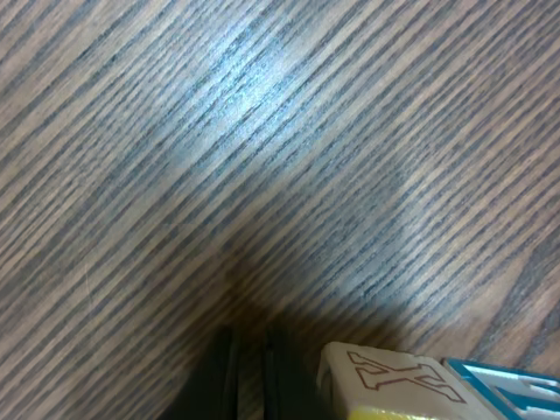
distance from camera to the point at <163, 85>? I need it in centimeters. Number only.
9.3
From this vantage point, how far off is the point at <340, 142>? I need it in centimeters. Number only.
9.5
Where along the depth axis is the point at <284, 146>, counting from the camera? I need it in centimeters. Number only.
9.5
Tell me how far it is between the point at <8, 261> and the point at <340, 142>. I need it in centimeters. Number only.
9.1
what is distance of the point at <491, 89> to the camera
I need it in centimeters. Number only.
9.6
